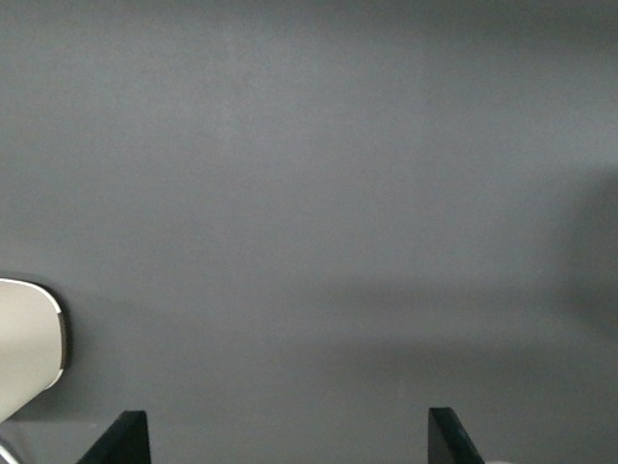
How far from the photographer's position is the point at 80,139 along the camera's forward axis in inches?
21.47

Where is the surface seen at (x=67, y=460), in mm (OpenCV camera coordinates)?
(-308, 292, 598)

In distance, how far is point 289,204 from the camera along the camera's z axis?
1.795 ft

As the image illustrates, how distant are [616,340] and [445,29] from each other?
413mm

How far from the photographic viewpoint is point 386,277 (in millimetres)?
554

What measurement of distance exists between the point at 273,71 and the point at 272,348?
1.036ft

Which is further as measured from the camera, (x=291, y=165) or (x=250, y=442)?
(x=250, y=442)

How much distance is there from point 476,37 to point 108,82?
1.319 ft

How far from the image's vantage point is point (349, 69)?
0.527 m

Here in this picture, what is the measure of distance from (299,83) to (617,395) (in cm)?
53.0

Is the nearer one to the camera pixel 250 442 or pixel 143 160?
pixel 143 160

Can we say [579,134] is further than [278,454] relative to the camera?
No

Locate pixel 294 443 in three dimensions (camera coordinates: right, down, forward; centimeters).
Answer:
(-1.8, 26.4, 58.4)

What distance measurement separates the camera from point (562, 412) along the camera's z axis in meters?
0.568

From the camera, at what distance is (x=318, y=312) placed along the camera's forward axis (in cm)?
56.2

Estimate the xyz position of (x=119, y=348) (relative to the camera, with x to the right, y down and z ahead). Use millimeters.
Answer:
(-229, 141, 576)

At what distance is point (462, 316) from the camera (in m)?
0.557

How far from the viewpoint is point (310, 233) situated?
55.1cm

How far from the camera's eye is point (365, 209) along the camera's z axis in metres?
0.545

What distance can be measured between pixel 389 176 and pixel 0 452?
0.586 m

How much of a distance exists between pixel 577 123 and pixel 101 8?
531mm
